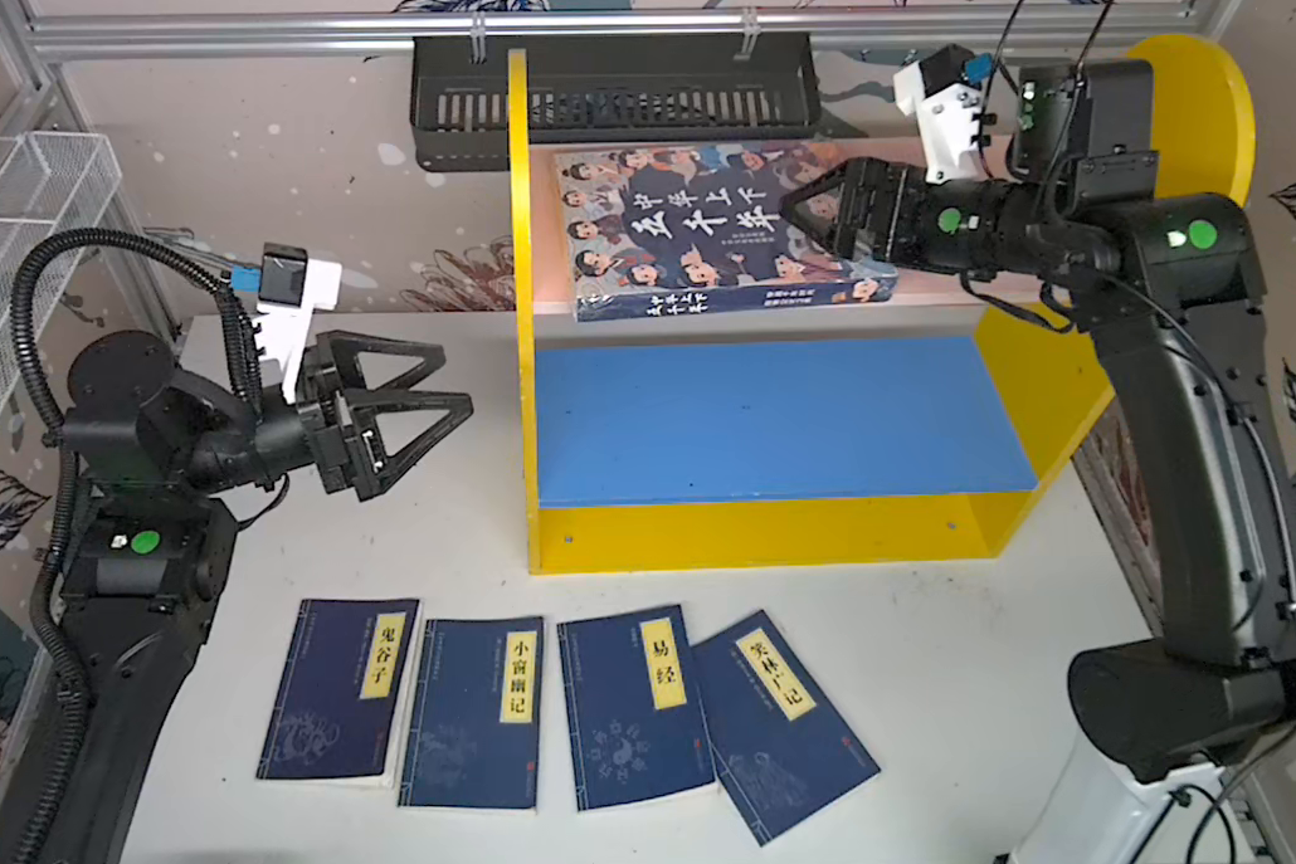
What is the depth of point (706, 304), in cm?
65.7
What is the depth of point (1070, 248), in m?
0.481
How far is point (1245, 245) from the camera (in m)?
0.471
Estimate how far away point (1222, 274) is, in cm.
46.6
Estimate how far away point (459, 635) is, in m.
0.927
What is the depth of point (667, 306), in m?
0.655
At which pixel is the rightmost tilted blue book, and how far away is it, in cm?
(774, 736), 85.8 cm
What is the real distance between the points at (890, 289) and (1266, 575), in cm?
29.4
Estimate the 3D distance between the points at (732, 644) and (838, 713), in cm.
11.6
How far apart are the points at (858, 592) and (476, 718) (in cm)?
42.2
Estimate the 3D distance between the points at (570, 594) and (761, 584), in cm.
20.5
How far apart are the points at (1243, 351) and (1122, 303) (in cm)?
6.3
